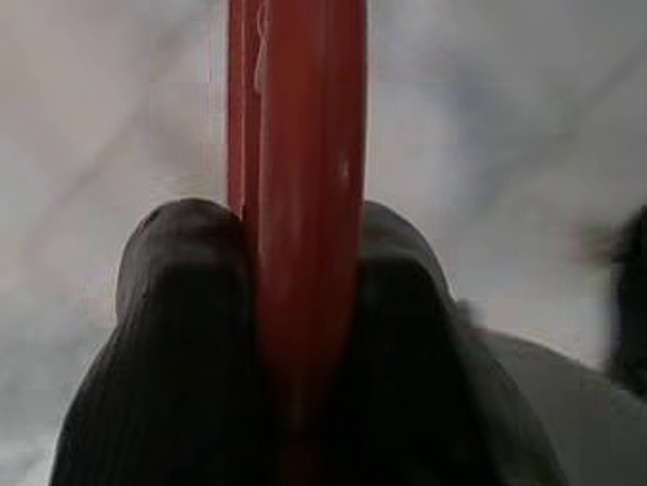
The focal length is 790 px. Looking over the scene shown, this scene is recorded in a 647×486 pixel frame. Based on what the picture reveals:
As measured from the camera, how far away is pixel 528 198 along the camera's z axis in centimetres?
65.4

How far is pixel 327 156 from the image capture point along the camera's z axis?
0.198 feet

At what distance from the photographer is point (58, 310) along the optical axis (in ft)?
2.091

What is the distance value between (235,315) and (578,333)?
65.2 centimetres

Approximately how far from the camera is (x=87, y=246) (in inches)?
24.86

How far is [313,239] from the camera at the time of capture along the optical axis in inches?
2.43

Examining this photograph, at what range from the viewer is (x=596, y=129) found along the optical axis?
650 mm

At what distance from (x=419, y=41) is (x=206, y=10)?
174 mm

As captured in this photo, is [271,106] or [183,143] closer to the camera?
[271,106]

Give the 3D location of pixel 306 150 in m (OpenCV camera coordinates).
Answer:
(-0.001, -0.007, 0.060)

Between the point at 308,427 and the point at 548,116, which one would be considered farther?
the point at 548,116

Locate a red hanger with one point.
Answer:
(306, 41)

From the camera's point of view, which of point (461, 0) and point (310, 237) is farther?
point (461, 0)

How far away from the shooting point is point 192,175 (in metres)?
0.630

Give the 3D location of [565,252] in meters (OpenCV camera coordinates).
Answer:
(0.194, 0.006, 0.664)

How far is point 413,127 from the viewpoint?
25.11 inches

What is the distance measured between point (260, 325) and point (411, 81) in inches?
23.18

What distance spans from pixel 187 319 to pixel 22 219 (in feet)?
2.013
